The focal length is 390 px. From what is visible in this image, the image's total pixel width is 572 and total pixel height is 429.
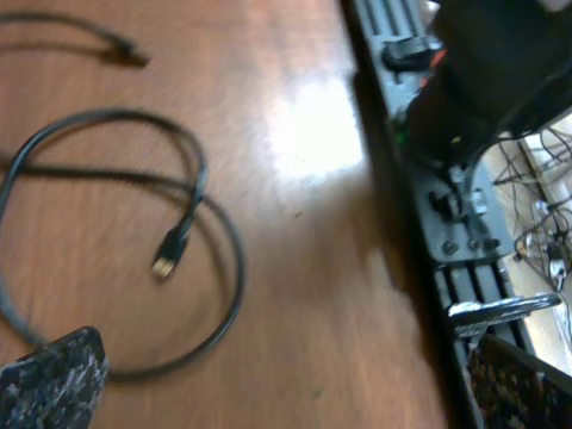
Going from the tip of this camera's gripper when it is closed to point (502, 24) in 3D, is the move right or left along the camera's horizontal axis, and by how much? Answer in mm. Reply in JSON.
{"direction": "right", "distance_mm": 104}

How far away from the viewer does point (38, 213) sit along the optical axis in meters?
0.250

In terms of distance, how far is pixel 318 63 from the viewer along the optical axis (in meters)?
0.344

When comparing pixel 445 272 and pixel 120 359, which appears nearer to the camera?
pixel 120 359

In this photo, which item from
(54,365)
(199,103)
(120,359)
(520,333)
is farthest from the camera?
(199,103)

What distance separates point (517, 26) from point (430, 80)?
86 mm

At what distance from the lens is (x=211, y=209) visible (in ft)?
0.895

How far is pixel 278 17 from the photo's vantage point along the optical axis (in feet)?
1.166

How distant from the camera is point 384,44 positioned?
329mm

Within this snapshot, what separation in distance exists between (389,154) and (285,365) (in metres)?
0.185

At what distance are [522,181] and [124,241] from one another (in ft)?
4.981

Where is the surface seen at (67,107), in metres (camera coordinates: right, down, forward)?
(-0.157, -0.077, 0.281)

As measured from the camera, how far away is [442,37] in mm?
226

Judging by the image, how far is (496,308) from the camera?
248 mm

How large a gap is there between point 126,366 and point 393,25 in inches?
13.51

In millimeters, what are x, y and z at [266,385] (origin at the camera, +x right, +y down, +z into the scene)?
(-12, 105, 236)

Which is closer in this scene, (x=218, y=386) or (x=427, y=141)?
(x=218, y=386)

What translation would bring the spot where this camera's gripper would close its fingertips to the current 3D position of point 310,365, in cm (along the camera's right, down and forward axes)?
(1.4, 6.2, 15.0)

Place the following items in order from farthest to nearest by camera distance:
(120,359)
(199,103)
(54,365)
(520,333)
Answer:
(199,103)
(520,333)
(120,359)
(54,365)

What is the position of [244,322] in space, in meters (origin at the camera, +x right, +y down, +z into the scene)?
(-0.026, 0.069, 0.248)

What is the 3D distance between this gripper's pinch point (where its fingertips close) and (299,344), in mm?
162

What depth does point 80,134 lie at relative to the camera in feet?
0.904

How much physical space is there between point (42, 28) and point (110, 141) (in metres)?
0.115

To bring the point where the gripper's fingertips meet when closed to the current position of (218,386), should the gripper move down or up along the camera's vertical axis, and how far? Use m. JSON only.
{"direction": "down", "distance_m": 0.069}

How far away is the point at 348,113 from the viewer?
328mm

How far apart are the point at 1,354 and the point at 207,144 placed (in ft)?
0.591

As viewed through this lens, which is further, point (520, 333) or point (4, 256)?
point (520, 333)
